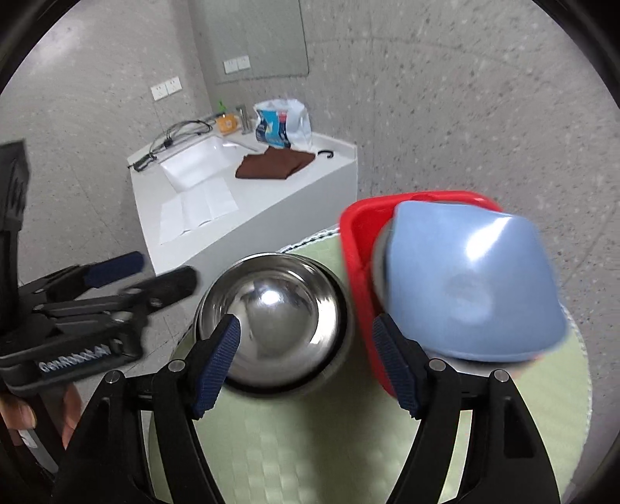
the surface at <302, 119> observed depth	635 millimetres.
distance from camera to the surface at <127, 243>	1271 millimetres.
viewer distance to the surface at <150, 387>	62 millimetres.
